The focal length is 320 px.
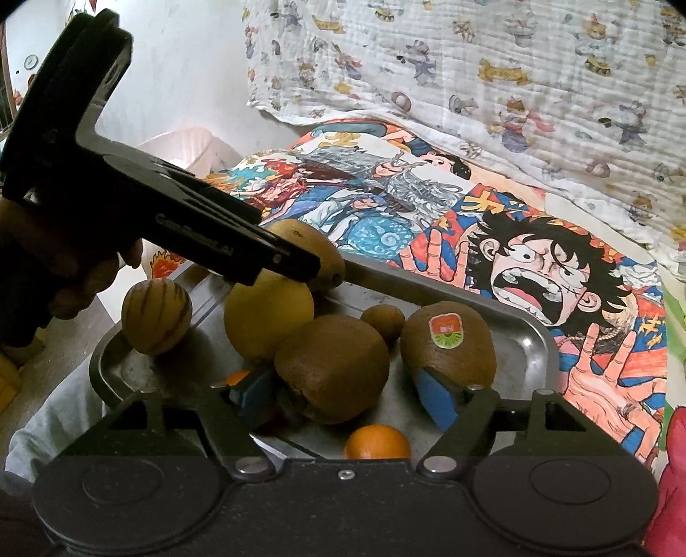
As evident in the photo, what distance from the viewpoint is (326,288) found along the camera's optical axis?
23.4cm

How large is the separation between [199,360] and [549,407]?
0.21 meters

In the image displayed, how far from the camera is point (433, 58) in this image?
14.20 inches

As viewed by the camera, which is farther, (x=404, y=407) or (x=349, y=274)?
(x=349, y=274)

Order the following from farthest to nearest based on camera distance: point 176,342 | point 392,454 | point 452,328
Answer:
point 176,342 > point 452,328 > point 392,454

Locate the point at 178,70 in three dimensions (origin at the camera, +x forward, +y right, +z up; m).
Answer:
(0.785, -0.577, 0.770)

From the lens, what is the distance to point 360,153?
429 millimetres

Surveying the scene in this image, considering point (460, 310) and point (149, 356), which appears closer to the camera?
point (460, 310)

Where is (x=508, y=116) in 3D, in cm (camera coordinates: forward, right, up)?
(35.1, 22.3, 24.7)

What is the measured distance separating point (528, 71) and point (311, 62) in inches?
15.49

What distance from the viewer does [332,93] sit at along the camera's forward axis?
0.51 m

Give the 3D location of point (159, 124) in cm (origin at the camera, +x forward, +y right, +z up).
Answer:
(109.3, -82.7, 75.3)

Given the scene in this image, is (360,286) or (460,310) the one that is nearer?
(460,310)

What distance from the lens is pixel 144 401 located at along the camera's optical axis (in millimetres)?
74

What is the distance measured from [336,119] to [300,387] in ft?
1.67

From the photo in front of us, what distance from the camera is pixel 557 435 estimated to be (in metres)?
0.06

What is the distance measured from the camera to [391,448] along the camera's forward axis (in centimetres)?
13.5

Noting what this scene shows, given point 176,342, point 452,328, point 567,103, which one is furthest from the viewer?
point 567,103

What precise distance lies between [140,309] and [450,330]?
0.624ft

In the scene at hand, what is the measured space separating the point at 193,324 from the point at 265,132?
67.2cm

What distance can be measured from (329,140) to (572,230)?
1.202 ft

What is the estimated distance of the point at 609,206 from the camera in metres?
0.33

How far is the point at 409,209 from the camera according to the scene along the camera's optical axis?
1.092 feet
